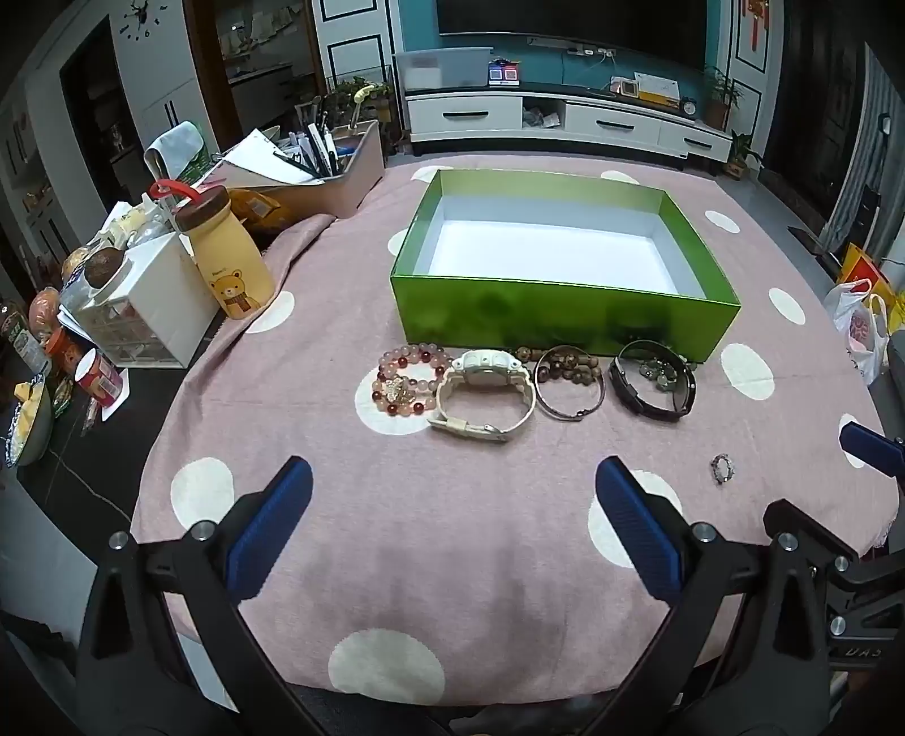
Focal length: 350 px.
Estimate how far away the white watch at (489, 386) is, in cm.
23.7
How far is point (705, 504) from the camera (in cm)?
18.6
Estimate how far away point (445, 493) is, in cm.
21.5
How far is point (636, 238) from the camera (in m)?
0.38
